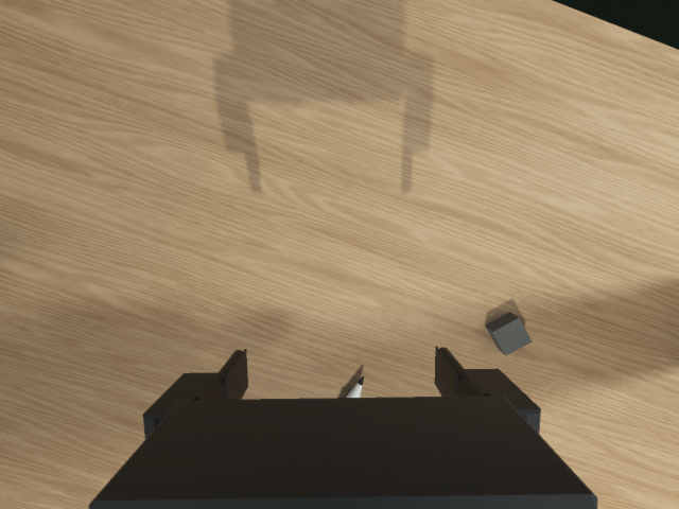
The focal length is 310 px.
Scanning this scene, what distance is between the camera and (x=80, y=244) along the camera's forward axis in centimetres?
26.7

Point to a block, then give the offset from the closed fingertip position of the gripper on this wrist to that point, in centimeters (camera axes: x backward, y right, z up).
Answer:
(508, 333), offset (-9.3, 14.2, -0.6)

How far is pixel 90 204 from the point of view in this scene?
0.261 meters

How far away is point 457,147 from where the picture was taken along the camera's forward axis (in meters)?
0.250

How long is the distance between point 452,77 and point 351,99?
0.267 ft

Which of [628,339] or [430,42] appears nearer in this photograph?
[430,42]

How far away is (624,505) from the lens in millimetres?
298

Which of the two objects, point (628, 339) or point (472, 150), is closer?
point (472, 150)

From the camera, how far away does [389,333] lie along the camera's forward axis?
27.5 centimetres

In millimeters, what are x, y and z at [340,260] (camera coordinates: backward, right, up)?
(-266, 0, -5)

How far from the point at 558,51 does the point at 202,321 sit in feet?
1.214

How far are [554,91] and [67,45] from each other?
38.9cm

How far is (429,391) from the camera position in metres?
0.283

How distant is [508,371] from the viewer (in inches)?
10.99

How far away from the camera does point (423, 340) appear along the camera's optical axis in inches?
10.86

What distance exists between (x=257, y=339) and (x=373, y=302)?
0.365ft

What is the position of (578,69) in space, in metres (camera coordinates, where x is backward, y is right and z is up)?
(-0.240, 0.188, 0.146)

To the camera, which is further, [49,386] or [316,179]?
[49,386]
